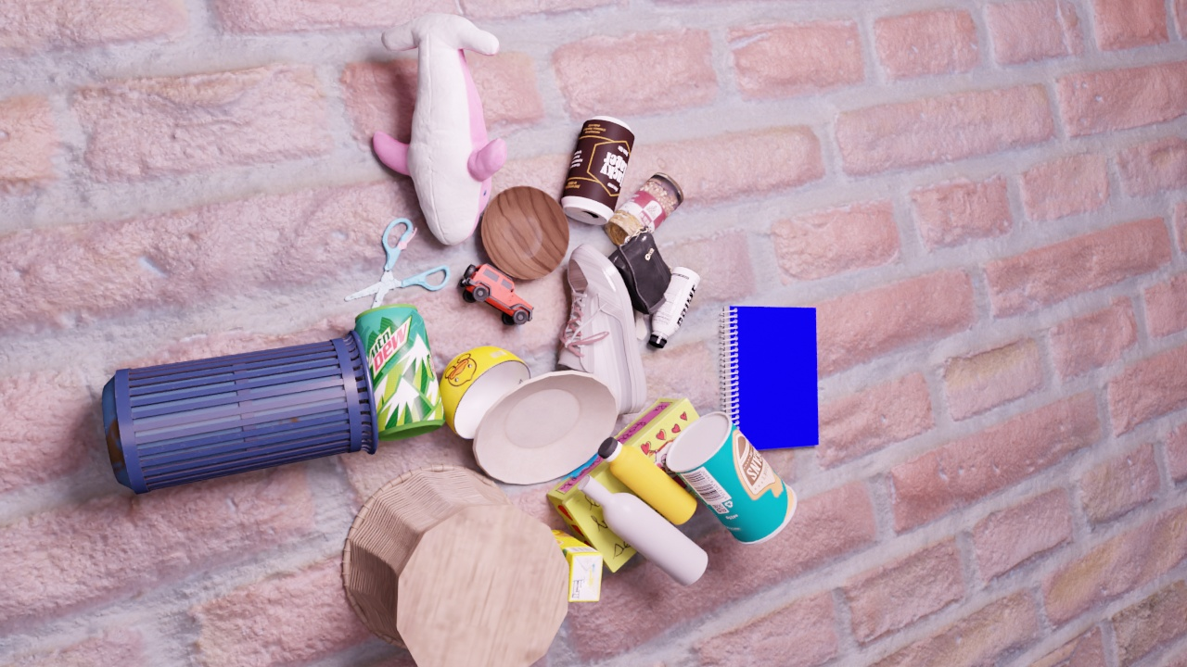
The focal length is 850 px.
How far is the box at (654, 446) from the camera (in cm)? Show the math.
Opposite edges: (568, 525), (698, 414)
Actual size ≈ 22.8 cm
Size in the image = √((698 − 568)² + (525 − 414)²) = 171 px
Distance = focal length × actual size / size in the image = 850 × 22.8 / 171 = 113.3 cm
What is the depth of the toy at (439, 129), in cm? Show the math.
Opposite edges: (442, 13), (442, 244)
Actual size ≈ 27.7 cm
Size in the image = 244 − 13 = 231 px
Distance = focal length × actual size / size in the image = 850 × 27.7 / 231 = 101.9 cm
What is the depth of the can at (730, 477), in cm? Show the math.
Opposite edges: (684, 429), (782, 530)
Actual size ≈ 17.9 cm
Size in the image = √((782 − 684)² + (530 − 429)²) = 141 px
Distance = focal length × actual size / size in the image = 850 × 17.9 / 141 = 107.9 cm
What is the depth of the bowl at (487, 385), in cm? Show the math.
Opposite edges: (518, 356), (450, 429)
Actual size ≈ 12.0 cm
Size in the image = √((518 − 450)² + (429 − 356)²) = 100 px
Distance = focal length × actual size / size in the image = 850 × 12.0 / 100 = 102.0 cm
